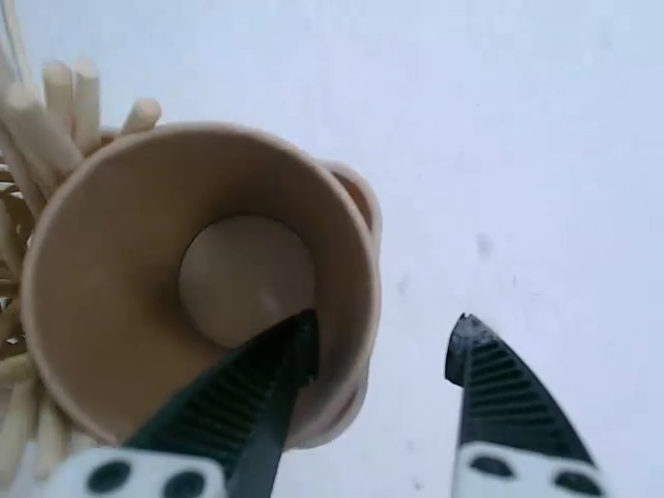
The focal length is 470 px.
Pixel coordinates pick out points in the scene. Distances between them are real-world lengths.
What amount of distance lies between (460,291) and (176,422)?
0.736 feet

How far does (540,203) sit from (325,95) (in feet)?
0.501

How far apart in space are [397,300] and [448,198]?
0.234 ft

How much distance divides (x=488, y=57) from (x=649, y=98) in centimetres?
12.2

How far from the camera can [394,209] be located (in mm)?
284

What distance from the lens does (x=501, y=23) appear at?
31.0 cm

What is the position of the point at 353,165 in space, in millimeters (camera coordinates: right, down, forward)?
(6, -51, 282)

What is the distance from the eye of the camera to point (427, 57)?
0.298 m

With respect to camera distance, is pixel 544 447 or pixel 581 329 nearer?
pixel 544 447

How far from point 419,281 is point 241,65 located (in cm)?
16.6

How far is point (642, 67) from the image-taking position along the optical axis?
327 mm

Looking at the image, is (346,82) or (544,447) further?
(346,82)

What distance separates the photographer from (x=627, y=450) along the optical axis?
29.4 cm

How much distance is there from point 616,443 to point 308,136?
27.0 cm

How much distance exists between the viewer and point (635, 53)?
0.327 m

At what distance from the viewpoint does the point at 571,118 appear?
12.29 inches

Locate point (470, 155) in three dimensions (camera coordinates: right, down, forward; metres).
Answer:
(0.081, -0.060, 0.297)

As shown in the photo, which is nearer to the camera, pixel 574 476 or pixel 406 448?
pixel 574 476

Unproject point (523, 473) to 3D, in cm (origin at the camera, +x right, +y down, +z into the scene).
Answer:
(2.9, 3.5, 7.4)

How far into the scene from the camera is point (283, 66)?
281 mm

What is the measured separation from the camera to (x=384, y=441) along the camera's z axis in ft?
0.882
